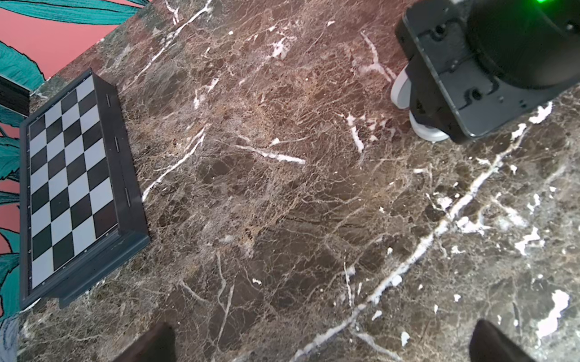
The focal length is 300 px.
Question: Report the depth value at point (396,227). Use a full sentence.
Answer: From the lens, point (396,227) is about 23.7 cm away.

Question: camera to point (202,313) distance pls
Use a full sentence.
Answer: From where the picture was taken, point (202,313) is about 28.7 cm away.

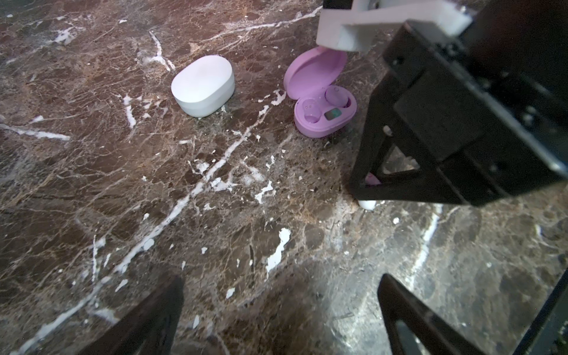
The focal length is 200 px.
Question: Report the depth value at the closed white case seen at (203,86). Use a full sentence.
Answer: From the lens, the closed white case seen at (203,86) is about 17.6 cm away.

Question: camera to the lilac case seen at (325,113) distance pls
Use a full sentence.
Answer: From where the picture was taken, the lilac case seen at (325,113) is about 17.7 cm away.

